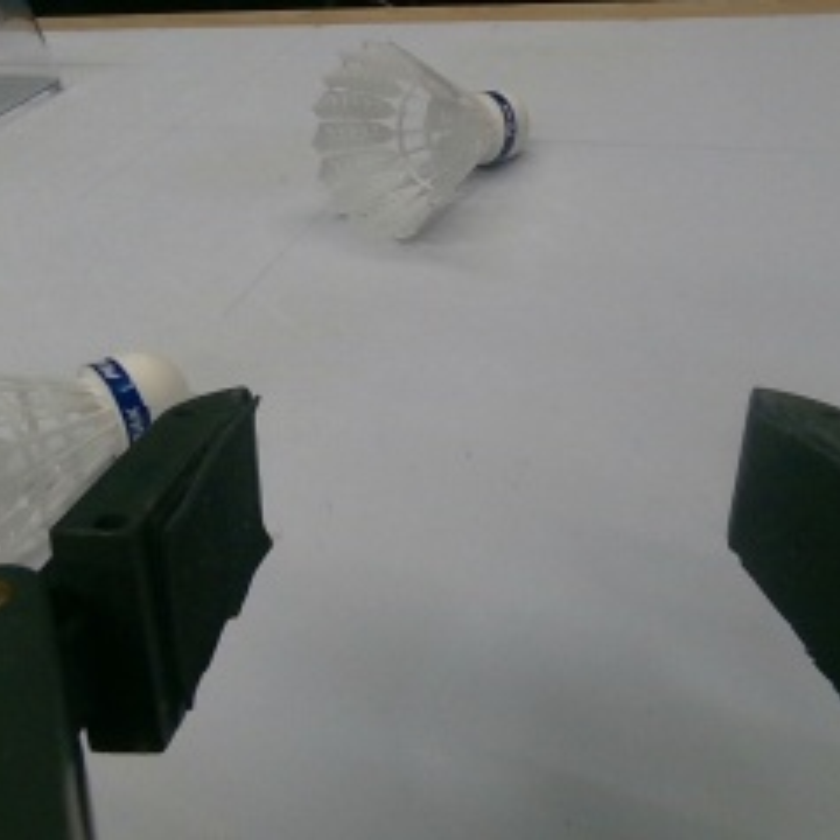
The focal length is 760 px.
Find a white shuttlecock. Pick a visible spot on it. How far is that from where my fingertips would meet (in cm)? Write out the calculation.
Where the fingertips would meet: at (496, 464), depth ≈ 11.2 cm
White shuttlecock: at (407, 131), depth ≈ 26.4 cm
Ahead = object depth − fingertip depth = 26.4 − 11.2 = 15.2 cm
Right of the fingertips ≈ -1.9 cm
Down from the fingertips ≈ -10.7 cm
Total distance = √(ahead² + right² + down²) = √(15.2² + (-1.9)² + (-10.7)²) = 18.7 cm
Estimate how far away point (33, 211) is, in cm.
32.0
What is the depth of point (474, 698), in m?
0.140
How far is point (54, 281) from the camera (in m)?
0.273
